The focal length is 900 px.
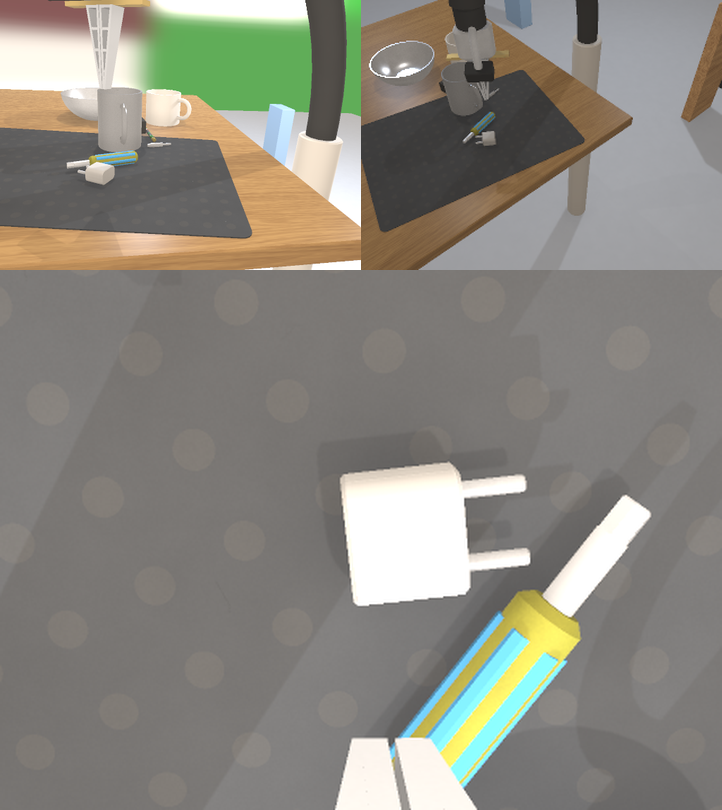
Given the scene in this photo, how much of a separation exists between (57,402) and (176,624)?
0.217 feet

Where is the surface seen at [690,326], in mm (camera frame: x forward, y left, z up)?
(227, -82, 53)

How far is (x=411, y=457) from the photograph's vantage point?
232 millimetres

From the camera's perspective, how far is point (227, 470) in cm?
23.1

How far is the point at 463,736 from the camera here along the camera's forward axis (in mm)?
230

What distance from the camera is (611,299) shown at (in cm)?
22.4

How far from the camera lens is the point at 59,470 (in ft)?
0.75

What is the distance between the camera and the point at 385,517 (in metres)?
0.21

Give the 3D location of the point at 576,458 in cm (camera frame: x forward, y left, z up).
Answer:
(23.4, -5.5, 2.1)

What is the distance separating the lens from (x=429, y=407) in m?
0.23

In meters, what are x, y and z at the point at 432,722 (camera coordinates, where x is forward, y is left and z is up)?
(0.234, -0.019, -0.048)

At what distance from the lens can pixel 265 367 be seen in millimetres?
225

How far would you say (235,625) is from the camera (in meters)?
0.24
